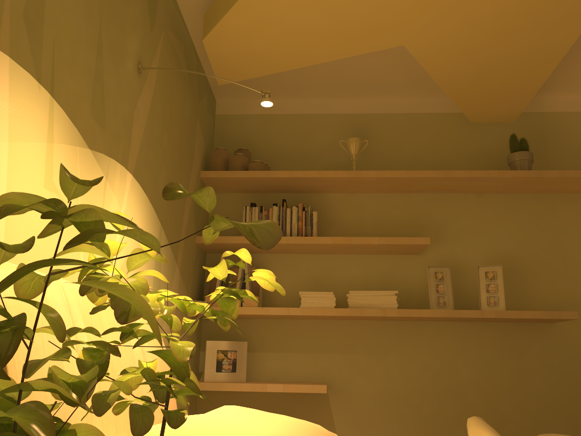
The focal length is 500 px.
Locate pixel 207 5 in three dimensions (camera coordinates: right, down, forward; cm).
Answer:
(-42, -106, 252)

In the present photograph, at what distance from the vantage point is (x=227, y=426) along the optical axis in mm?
1164

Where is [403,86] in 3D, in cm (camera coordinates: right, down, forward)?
(72, -85, 322)

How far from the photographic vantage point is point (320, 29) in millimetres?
2291

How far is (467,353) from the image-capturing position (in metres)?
2.93

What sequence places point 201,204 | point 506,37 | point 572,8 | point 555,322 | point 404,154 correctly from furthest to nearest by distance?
point 404,154 > point 555,322 > point 506,37 > point 572,8 > point 201,204

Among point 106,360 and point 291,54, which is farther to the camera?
point 291,54

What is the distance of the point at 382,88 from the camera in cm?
326

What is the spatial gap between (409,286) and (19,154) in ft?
7.81

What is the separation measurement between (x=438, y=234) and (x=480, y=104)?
0.81 m

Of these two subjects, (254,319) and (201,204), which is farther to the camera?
(254,319)

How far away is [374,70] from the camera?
120 inches

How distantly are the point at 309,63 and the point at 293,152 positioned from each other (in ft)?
2.78

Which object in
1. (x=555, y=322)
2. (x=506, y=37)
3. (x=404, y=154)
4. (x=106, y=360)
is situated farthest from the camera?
(x=404, y=154)

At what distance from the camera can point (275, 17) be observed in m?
2.22

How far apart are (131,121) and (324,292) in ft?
4.64

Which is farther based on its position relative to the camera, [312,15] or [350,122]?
[350,122]

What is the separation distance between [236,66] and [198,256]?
3.63 ft

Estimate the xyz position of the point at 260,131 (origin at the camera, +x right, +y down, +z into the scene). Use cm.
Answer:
(-20, -58, 338)

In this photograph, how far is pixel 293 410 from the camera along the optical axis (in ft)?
9.51

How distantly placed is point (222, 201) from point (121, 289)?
9.50 ft

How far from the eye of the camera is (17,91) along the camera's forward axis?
118cm

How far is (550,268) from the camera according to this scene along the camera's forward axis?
304cm
